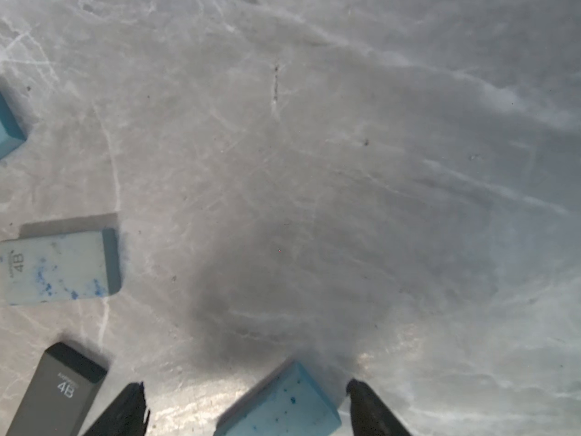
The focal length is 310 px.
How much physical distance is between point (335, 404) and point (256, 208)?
79mm

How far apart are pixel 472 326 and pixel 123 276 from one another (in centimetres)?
13.8

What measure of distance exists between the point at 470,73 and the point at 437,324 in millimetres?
88

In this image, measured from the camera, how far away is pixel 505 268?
5.00 inches

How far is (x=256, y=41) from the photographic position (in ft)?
0.400

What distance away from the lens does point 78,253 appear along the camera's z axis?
0.109m

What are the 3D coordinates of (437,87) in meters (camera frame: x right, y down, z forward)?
(0.053, -0.045, 0.125)

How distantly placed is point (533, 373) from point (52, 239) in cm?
18.9

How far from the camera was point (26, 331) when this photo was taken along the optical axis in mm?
118

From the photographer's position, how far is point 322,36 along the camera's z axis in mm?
123

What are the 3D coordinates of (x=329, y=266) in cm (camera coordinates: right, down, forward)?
(1.4, 1.8, 12.4)

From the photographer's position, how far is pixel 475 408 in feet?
0.417

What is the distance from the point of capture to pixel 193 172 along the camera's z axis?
0.397 ft

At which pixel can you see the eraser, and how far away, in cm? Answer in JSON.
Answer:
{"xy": [276, 428], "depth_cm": 10.9}

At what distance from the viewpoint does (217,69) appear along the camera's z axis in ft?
0.398
